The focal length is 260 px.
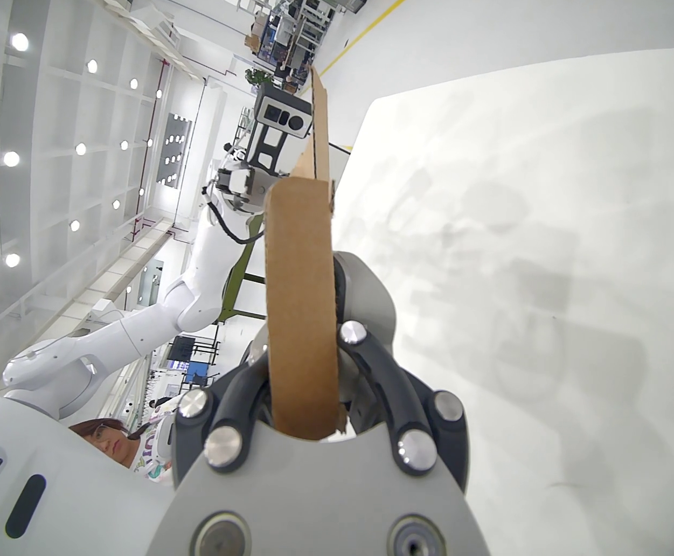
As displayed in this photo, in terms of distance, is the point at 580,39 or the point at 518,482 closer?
the point at 518,482

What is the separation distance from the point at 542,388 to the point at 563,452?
0.043m

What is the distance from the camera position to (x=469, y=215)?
11.05 inches

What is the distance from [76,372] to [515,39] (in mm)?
1768

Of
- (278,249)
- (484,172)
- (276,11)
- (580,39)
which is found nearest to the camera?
(278,249)

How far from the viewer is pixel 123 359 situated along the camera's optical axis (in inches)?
19.08

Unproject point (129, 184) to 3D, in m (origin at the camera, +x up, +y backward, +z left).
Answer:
(2.033, -5.214, 4.512)

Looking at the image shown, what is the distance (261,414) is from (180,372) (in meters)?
5.565

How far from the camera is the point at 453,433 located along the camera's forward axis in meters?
0.066

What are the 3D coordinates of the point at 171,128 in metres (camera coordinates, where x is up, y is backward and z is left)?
(3.181, -5.070, 3.530)

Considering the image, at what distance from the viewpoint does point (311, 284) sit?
8.5 centimetres

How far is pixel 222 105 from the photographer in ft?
16.012

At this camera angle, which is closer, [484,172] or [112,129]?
[484,172]

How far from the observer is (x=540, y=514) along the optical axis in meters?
0.168

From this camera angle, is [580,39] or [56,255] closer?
[580,39]

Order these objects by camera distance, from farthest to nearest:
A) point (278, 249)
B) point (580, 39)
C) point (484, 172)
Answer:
point (580, 39) > point (484, 172) > point (278, 249)

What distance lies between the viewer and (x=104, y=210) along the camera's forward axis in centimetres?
479.4

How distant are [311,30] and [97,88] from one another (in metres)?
3.526

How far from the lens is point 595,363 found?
0.526 ft

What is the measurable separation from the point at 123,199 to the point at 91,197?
0.828 metres

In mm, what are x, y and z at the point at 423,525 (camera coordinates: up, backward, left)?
(-48, -48, -17)

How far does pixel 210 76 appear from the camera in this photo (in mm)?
4643

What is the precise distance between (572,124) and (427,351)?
0.255 m
